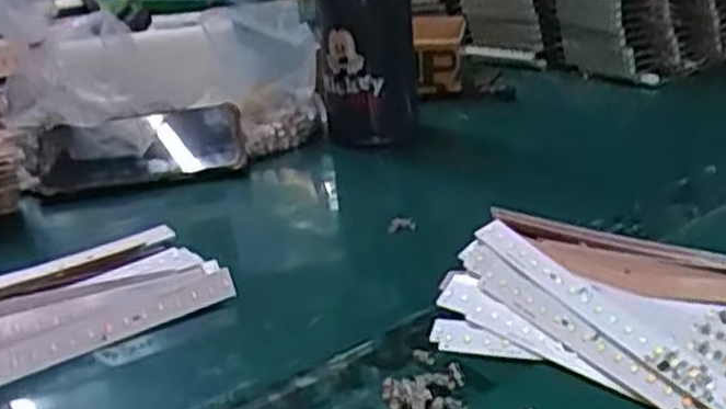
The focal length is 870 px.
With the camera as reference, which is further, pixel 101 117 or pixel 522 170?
pixel 522 170

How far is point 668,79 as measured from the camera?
0.834 metres

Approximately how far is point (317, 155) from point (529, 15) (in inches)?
12.18

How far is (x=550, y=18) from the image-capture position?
916 mm

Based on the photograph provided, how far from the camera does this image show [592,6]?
0.854 metres

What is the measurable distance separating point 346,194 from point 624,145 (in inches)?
12.21

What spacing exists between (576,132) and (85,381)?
0.545 metres

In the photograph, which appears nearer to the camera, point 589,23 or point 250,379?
point 250,379

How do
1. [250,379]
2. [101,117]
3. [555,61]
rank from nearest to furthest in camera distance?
[250,379] < [101,117] < [555,61]

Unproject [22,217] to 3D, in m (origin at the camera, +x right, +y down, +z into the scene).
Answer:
(-0.261, 0.010, 0.676)

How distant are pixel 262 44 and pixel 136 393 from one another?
1.439 ft

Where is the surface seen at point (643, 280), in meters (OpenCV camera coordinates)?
(0.148, 0.040, 0.456)

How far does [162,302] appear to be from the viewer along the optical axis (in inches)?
19.18

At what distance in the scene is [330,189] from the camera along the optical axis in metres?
0.767

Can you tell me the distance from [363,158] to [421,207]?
0.301 feet

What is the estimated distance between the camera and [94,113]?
2.389 feet

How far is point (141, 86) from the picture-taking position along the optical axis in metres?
0.786

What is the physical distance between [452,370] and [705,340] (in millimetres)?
116

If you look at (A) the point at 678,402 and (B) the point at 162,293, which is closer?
(A) the point at 678,402

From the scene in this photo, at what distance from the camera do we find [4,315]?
1.551 feet

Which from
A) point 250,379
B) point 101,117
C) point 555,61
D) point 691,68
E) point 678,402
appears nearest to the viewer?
point 678,402

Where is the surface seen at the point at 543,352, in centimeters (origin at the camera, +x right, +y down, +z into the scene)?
(8.8, 7.2, 42.0)

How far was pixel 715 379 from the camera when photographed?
367 mm
